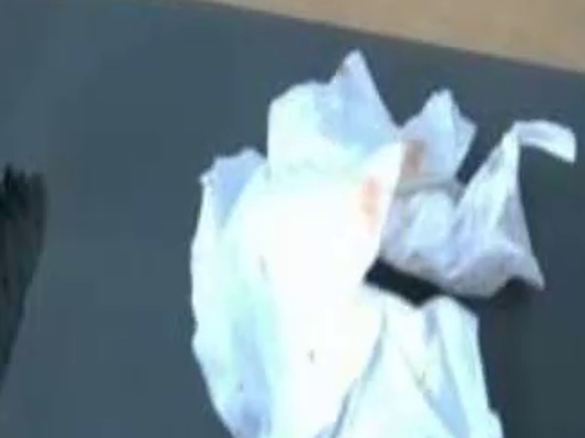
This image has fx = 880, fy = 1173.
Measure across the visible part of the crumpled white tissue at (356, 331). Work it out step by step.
Actual size: about 6.0 cm
Edge pixels: (191, 298), (480, 356)
Size in pixels = sqrt((480 - 191)^2 + (356 - 298)^2) = 295 px
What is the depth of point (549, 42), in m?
0.234
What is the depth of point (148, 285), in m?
0.191
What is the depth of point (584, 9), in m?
0.241
